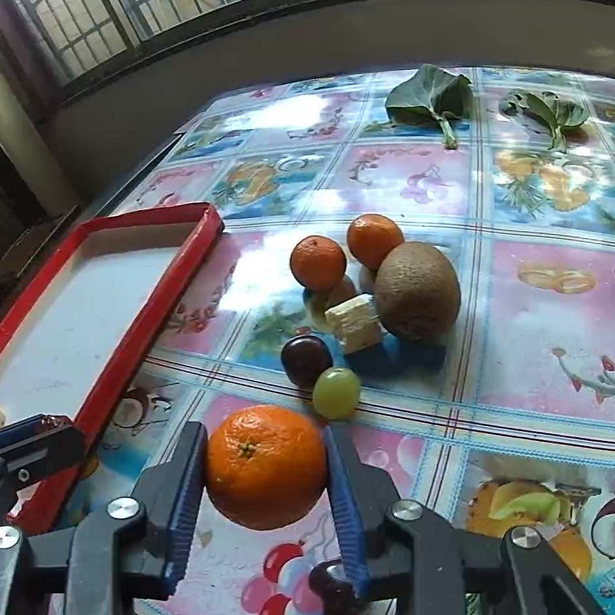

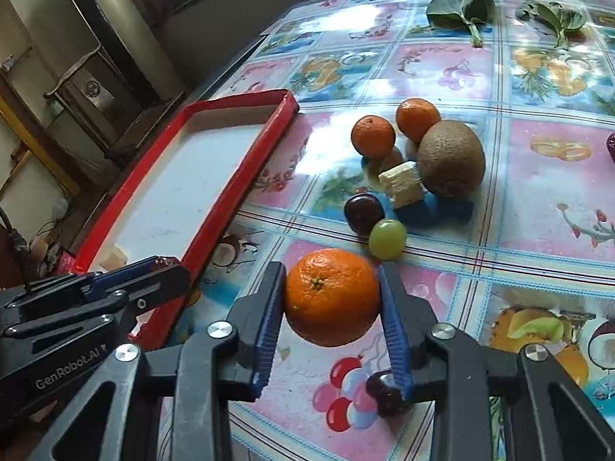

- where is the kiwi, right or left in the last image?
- Right
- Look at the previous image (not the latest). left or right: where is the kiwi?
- Right
